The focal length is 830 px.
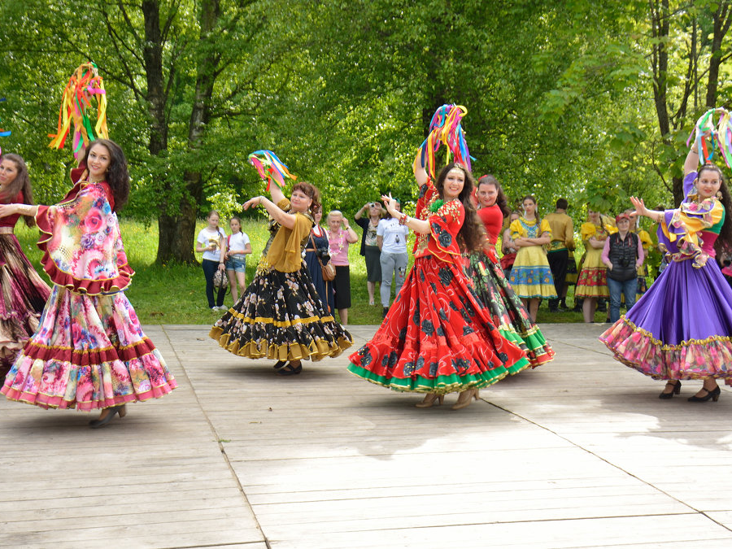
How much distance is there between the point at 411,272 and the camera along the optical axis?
21.1 feet

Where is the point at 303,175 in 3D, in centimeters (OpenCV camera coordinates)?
(-131, -208, 1747)

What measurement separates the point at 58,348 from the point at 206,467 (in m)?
1.38

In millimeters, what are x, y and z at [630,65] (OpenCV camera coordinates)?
(3425, -2707, 10913)

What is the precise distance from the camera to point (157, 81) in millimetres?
18003

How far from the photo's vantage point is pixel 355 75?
15314 millimetres

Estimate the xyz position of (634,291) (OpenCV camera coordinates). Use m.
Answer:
(3.87, 0.25, 12.15)

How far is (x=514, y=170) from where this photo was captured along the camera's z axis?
1532 centimetres

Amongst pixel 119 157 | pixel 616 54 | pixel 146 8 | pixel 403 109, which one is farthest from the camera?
pixel 146 8

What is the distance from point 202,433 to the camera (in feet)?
17.9

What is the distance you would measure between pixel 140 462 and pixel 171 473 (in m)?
0.30

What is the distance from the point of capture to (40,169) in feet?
58.3

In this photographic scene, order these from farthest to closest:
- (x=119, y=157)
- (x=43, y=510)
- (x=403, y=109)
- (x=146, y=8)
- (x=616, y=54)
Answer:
(x=146, y=8) → (x=403, y=109) → (x=616, y=54) → (x=119, y=157) → (x=43, y=510)

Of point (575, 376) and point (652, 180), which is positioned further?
point (652, 180)

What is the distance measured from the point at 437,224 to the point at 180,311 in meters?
8.13

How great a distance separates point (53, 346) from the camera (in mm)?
5270

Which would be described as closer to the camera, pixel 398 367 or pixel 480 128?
pixel 398 367

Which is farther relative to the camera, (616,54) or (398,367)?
(616,54)

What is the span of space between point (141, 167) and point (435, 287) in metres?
12.1

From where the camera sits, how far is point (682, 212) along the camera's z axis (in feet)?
22.2

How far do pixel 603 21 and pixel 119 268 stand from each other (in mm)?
10379

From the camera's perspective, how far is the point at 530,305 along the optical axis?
11658 millimetres

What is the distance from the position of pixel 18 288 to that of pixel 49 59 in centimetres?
1188
